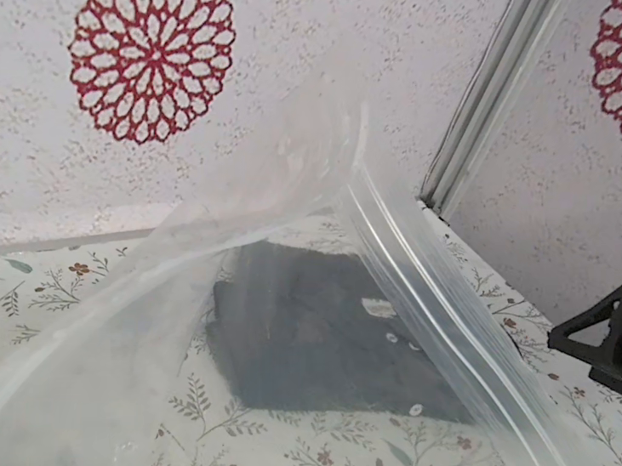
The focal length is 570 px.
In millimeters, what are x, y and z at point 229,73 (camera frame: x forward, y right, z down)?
(602, -88, -146)

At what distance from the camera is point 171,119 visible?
59.0 cm

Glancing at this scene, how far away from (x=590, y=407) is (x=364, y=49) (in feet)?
1.37

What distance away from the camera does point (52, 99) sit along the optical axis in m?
0.51

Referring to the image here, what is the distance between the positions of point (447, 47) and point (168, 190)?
1.225 ft

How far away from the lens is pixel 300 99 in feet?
2.21

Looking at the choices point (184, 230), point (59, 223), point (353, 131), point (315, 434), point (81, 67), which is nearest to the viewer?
point (315, 434)

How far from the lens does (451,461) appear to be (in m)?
0.48

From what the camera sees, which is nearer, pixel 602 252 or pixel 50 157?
pixel 50 157

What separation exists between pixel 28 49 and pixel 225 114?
210 mm

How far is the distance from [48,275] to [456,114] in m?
0.58

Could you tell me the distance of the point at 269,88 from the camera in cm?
64.1

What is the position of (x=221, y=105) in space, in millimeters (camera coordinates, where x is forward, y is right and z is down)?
(615, -99, -120)

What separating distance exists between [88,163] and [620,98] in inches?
23.01

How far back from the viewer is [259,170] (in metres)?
0.69

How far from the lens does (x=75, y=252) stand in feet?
1.78

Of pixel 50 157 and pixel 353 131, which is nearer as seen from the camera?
pixel 50 157

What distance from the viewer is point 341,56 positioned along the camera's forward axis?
26.53 inches

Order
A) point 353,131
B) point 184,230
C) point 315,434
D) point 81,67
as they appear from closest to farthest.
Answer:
point 315,434, point 81,67, point 184,230, point 353,131

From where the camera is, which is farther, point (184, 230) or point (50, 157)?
point (184, 230)

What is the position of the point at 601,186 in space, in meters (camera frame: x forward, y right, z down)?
(0.753, 0.326, -0.041)

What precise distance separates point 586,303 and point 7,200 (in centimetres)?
68.1

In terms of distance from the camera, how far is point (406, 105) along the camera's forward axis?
0.78 m
